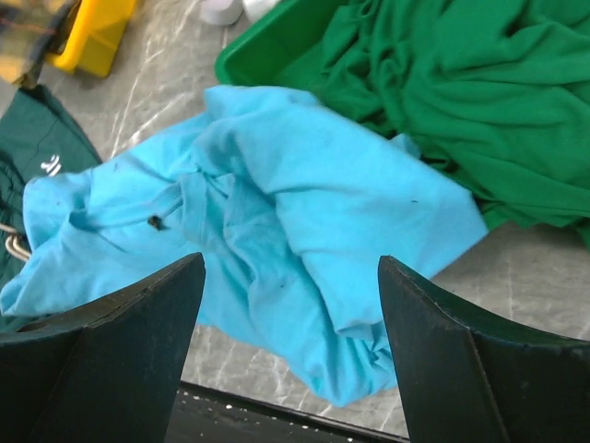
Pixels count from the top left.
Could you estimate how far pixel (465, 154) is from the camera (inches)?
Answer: 9.5 inches
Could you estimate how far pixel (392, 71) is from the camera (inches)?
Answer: 10.8 inches
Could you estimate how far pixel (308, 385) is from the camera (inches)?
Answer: 12.3 inches
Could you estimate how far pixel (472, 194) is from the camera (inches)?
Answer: 9.5 inches
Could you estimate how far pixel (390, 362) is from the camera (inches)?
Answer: 11.5 inches
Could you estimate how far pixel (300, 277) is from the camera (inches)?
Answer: 11.5 inches
